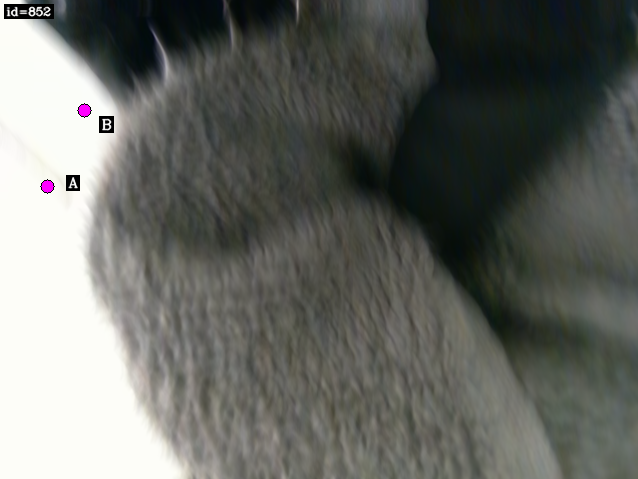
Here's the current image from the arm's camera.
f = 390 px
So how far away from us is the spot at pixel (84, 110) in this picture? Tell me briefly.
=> It's about 609 millimetres away.
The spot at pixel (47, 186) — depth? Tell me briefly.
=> Looks like 619 millimetres.
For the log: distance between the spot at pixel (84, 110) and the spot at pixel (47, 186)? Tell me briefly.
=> Roughly 135 millimetres.
